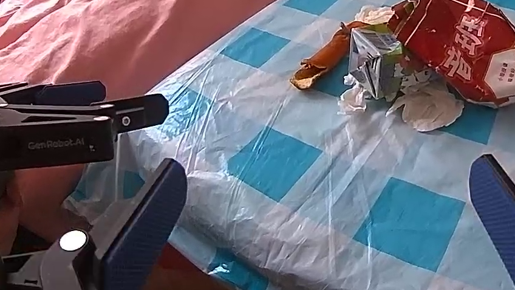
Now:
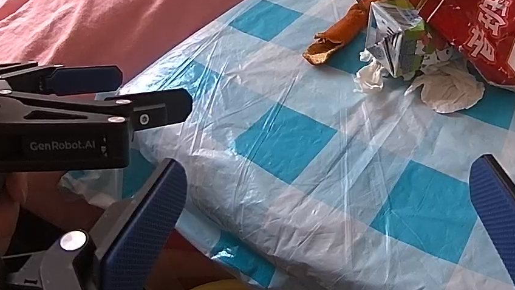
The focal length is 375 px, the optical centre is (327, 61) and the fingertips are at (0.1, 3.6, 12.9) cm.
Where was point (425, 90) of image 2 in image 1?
[406, 110]
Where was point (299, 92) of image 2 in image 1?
[286, 116]
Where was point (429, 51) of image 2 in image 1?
[407, 73]
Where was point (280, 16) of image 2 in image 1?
[269, 43]
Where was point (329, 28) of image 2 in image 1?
[314, 54]
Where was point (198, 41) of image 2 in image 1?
[191, 69]
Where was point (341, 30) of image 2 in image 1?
[326, 56]
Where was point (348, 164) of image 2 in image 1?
[332, 182]
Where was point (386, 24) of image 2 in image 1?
[366, 48]
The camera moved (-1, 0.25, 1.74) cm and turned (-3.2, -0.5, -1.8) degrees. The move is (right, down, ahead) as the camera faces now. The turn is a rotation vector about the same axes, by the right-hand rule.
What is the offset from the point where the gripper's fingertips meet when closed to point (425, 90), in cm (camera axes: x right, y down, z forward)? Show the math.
Match in image 1: (406, 110)
Lens distortion: too large to triangulate
Depth by eye: about 27.6 cm
Right of the camera: about 7.4 cm
Down from the camera: about 2.2 cm
Offset = (right, down, depth) - fingertips = (7.4, 2.2, 27.6) - (0.1, 3.6, 12.9) = (7.3, -1.4, 14.7) cm
Between the fingers? no
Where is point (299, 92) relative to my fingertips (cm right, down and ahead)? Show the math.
Match in image 1: (286, 116)
Lens distortion: small
Without the rotation = (286, 116) rotated by (3.2, 0.5, 1.8) degrees = (288, 93)
Parallax in x = 288 - 299 = -11 px
Pixels from centre = 288 - 327 = -39 px
Depth = (focal length * move right - pixels from centre * move ahead) / parallax = (375 * (-1) - (-39) * 1.74) / (-11) = (-375 - (-67.86)) / (-11) = -307.14 / (-11) = 27.9 cm
Right of the camera = (x - centre x) * depth / focal length = (299 - 327) * 27.9 / 375 = -2.1 cm
Down from the camera = (y - centre y) * depth / focal length = (92 - 61) * 27.9 / 375 = 2.3 cm
Offset = (right, down, depth) - fingertips = (-2.1, 2.3, 27.9) - (0.1, 3.6, 12.9) = (-2.2, -1.3, 15.0) cm
Between the fingers? no
